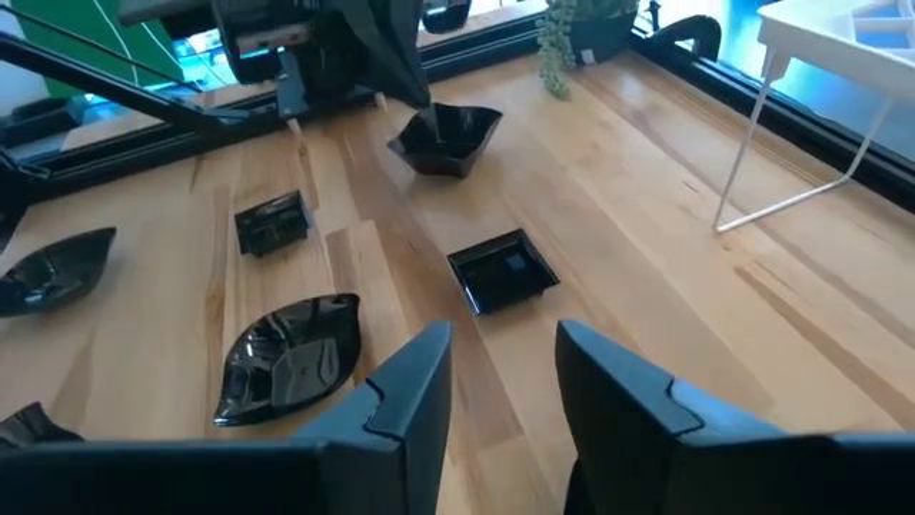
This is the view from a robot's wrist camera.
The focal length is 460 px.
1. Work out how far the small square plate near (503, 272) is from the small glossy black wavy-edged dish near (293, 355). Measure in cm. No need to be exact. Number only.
16
